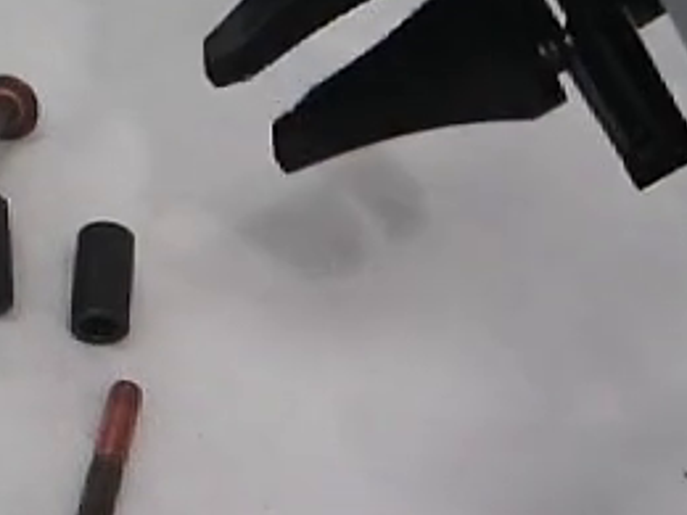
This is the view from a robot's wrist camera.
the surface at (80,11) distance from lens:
47.2 centimetres
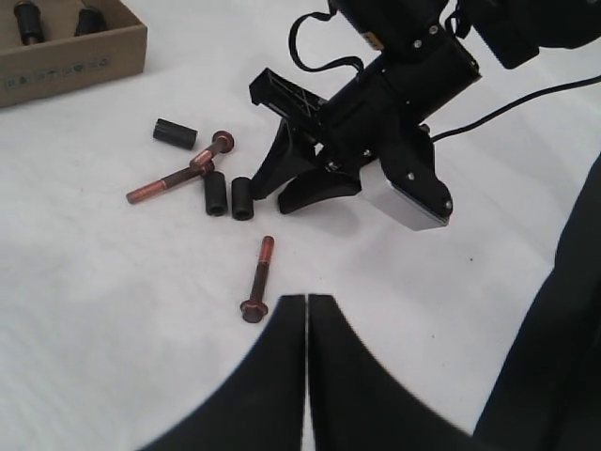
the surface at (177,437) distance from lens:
6.1 centimetres
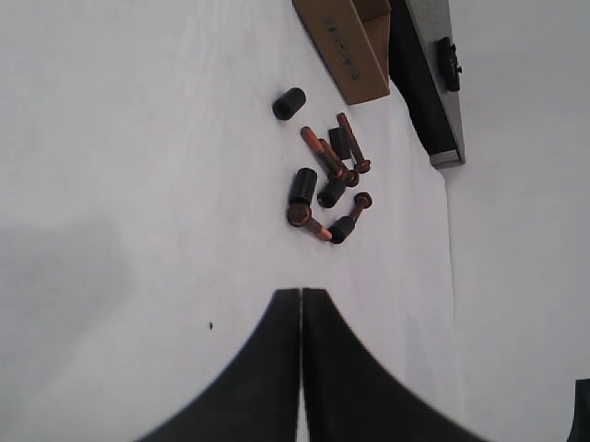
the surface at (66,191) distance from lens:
20.0 centimetres
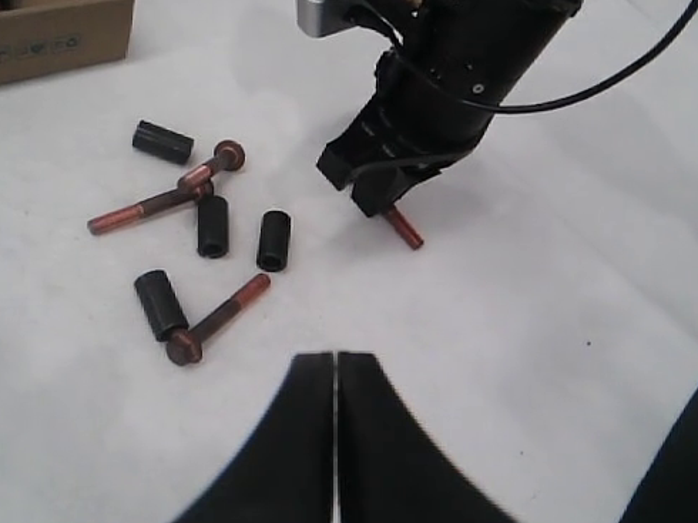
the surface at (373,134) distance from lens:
37.8 centimetres
